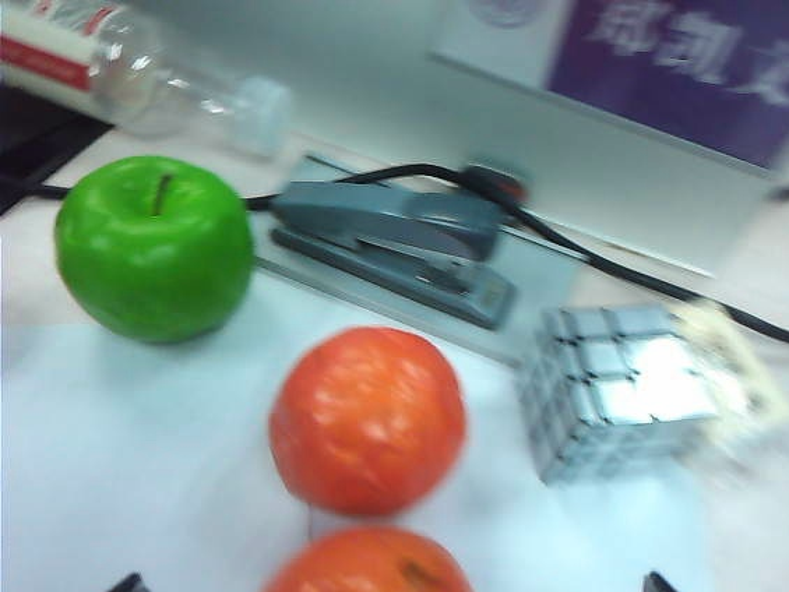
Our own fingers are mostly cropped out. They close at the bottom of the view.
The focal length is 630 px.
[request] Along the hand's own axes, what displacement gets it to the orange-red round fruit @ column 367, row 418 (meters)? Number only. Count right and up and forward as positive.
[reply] [-0.023, -0.056, 0.106]
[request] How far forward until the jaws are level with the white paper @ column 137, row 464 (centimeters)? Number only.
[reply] 13.5
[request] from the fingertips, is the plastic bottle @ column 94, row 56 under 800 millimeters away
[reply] Yes.
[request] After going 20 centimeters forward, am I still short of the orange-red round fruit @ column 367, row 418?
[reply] No.
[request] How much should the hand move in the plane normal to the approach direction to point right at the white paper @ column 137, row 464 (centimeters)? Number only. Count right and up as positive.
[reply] [-12.7, -10.5]
